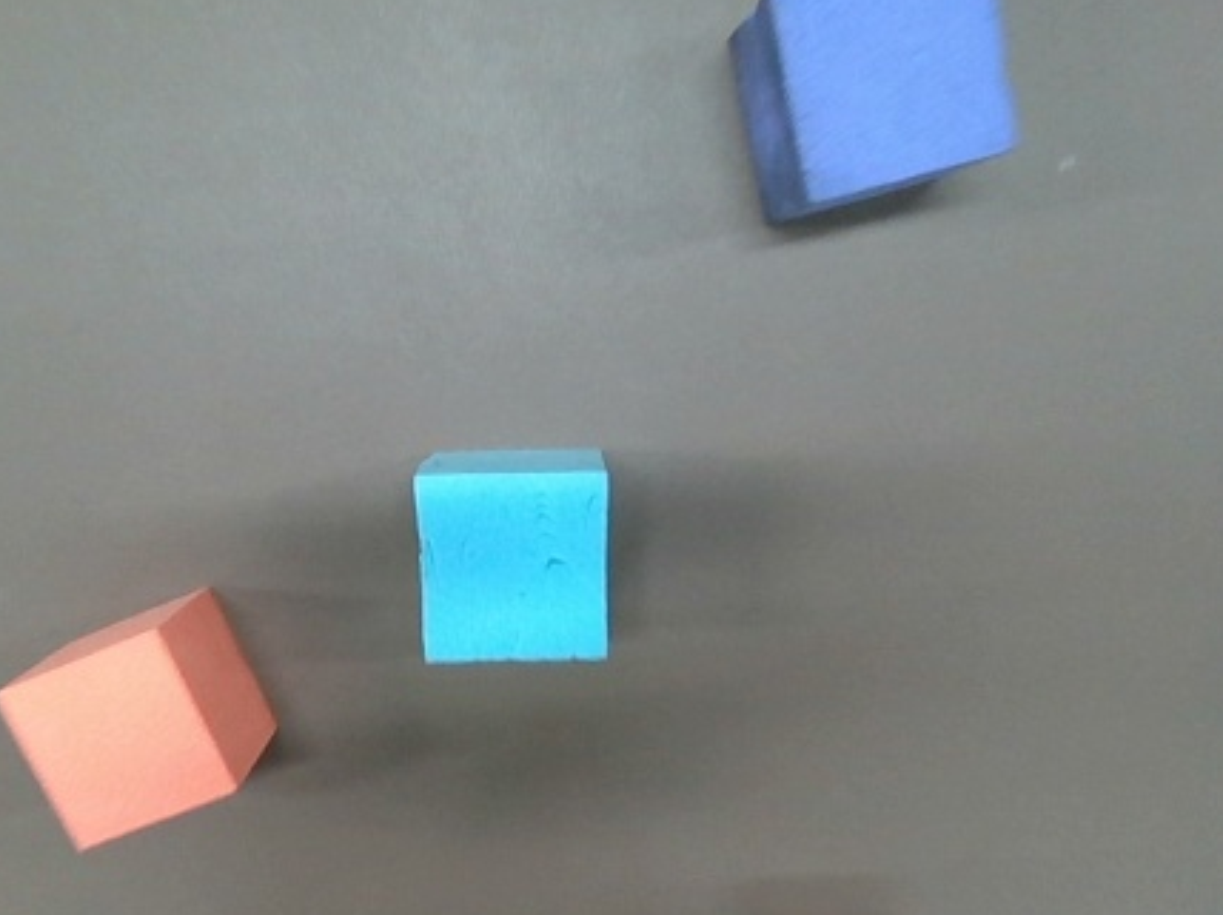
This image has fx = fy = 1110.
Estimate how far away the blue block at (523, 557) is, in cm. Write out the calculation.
Actual size ≈ 5.6 cm
Edge pixels: (420, 557), (605, 557)
Apparent size = 605 − 420 = 185 px
Depth = focal length × actual size ÷ apparent size = 1110 × 5.6 ÷ 185 = 33.6 cm
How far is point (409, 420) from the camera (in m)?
0.387
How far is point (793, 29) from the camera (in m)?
0.299
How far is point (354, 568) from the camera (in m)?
0.401
